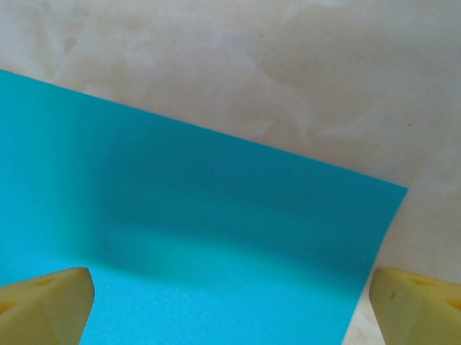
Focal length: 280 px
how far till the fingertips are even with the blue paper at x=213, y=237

1.4 centimetres

